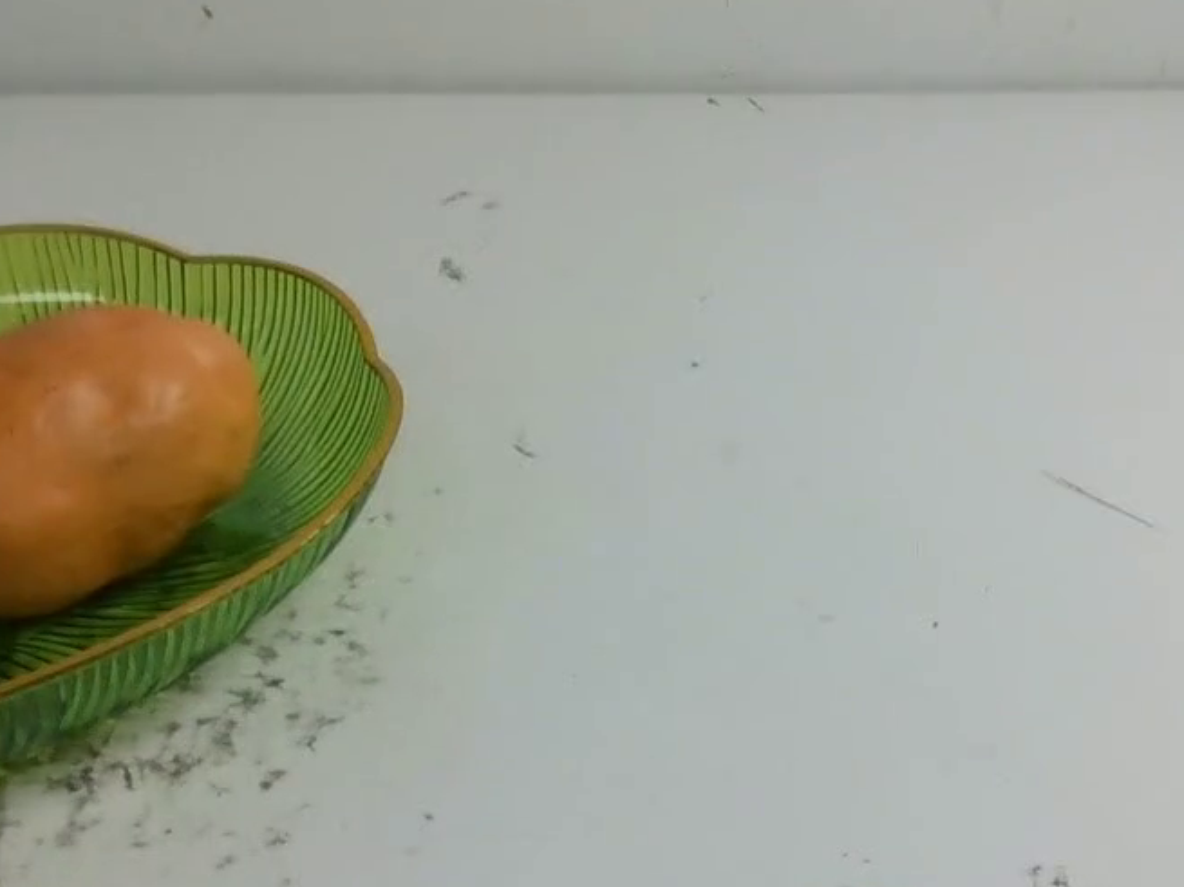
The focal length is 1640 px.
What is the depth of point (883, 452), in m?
0.47
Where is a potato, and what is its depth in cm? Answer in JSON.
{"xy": [69, 447], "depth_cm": 37.1}
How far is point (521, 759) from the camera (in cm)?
35.7
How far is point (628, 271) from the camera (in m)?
0.57
